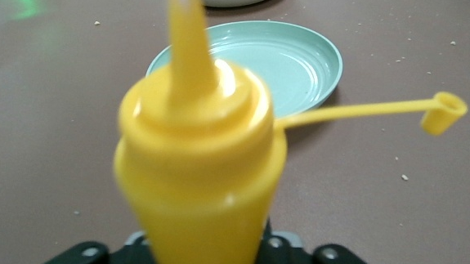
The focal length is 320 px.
Q1. Fingertips: closer than 60 millimetres to the yellow squeeze bottle at column 199, row 175? (yes/no)
A1. No.

